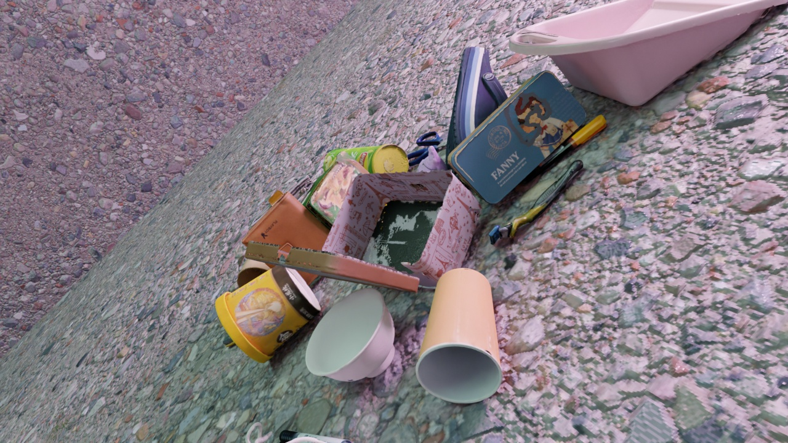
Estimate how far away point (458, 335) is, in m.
0.52
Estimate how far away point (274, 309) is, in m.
0.78
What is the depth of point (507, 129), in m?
0.69
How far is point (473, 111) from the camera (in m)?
0.79
